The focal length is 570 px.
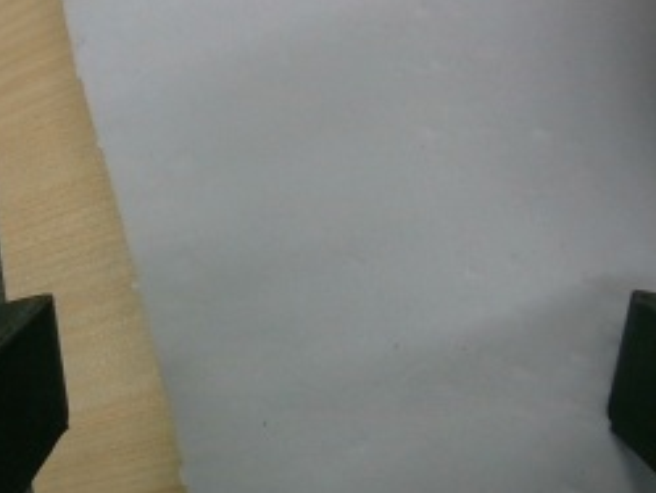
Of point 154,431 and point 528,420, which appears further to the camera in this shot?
point 154,431

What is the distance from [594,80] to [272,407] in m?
0.086

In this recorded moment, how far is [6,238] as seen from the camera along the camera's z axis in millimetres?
140

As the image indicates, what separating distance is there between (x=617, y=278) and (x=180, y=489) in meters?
0.095

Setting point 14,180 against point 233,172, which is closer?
point 233,172

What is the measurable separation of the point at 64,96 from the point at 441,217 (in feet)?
0.346

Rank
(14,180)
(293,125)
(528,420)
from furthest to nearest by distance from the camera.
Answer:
1. (14,180)
2. (293,125)
3. (528,420)

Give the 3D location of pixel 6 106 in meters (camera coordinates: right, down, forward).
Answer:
(-0.088, -0.038, 0.151)

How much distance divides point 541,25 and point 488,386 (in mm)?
72

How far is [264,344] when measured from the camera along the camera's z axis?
0.106 m

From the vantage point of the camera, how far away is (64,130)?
14.6 centimetres

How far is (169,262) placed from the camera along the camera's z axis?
0.113 metres

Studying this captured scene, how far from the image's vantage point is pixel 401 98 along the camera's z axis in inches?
4.58

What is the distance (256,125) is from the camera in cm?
11.9

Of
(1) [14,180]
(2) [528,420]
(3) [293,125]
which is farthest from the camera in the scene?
(1) [14,180]

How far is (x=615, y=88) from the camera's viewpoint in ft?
0.367

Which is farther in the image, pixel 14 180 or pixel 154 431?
pixel 14 180

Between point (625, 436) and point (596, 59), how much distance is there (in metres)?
0.069

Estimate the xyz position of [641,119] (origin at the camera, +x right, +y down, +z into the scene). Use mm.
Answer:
(57, -23, 110)

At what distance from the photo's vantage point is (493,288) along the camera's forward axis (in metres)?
0.104

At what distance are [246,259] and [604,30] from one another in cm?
8.2

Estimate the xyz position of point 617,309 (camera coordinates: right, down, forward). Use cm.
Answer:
(4.9, 1.1, 10.1)

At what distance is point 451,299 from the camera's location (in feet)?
0.342
